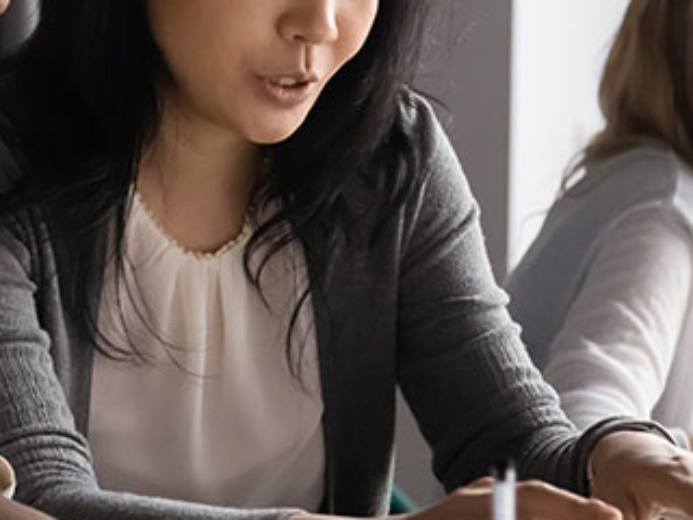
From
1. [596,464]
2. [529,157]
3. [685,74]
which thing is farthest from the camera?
[529,157]

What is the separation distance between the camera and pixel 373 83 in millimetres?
1867

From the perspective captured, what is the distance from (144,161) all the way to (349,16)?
0.25 meters

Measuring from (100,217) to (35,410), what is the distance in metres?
0.23

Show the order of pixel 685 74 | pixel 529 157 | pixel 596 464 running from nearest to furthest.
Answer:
pixel 596 464
pixel 685 74
pixel 529 157

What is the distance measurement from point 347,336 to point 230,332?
109mm

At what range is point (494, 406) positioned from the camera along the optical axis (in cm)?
187

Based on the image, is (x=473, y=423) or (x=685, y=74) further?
(x=685, y=74)

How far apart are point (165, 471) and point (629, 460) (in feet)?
1.39

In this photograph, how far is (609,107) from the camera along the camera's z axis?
8.11ft

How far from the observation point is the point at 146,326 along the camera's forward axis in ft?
5.96

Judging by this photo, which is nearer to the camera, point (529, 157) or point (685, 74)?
point (685, 74)

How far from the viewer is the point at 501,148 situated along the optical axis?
335 centimetres

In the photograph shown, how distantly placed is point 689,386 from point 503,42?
1170 mm

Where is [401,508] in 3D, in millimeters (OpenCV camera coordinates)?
(58, 258, 2148)

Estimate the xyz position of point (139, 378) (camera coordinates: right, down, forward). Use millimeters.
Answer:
(-183, 104, 1815)

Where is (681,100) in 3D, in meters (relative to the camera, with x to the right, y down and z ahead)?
(0.39, -0.19, 2.41)

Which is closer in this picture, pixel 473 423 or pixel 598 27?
pixel 473 423

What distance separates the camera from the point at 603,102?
8.15ft

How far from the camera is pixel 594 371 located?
6.87 ft

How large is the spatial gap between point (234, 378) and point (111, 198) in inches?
7.8

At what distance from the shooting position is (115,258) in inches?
71.0

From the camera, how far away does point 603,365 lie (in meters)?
2.10
